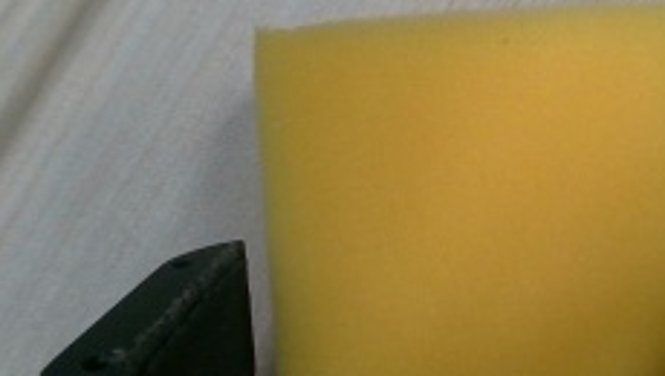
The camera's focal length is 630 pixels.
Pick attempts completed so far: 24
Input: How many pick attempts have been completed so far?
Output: So far, 24 pick attempts have been completed.
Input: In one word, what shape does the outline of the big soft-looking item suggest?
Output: Rectangular
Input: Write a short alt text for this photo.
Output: A close-up of a yellow foam block beside a dark gripper finger on a pale surface.
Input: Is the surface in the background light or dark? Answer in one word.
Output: Light
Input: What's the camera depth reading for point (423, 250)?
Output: I'd estimate 3.5 in.
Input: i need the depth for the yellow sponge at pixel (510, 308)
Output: The yellow sponge at pixel (510, 308) sits about 3.4 in away.
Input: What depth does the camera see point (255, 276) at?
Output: I'd say 4.8 in.
